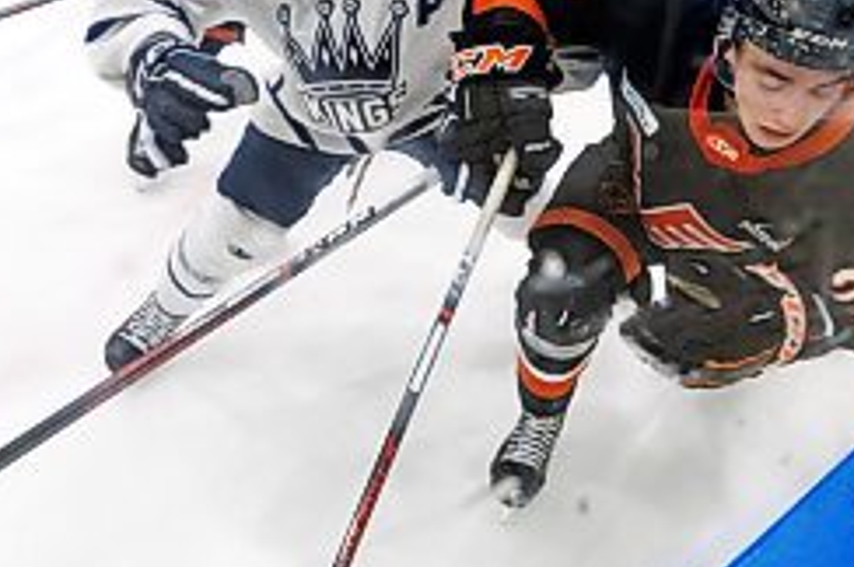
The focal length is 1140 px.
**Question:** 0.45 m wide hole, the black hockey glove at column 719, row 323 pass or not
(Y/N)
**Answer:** Y

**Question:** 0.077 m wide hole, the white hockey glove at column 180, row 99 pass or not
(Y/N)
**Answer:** N

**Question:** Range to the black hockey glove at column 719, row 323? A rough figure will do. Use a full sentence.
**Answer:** From the viewpoint of this photo, the black hockey glove at column 719, row 323 is 1.8 m away.

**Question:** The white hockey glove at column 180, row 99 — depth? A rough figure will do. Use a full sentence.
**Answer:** From the lens, the white hockey glove at column 180, row 99 is about 2.0 m away.

